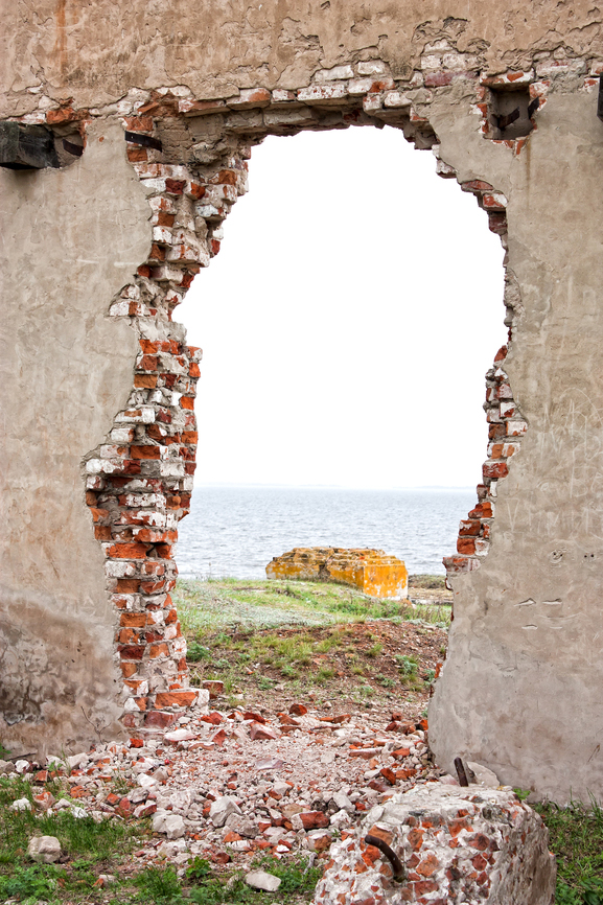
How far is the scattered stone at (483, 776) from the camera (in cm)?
453.9
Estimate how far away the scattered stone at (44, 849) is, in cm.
399.6
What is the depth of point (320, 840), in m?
4.020
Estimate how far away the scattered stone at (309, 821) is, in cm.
422.3
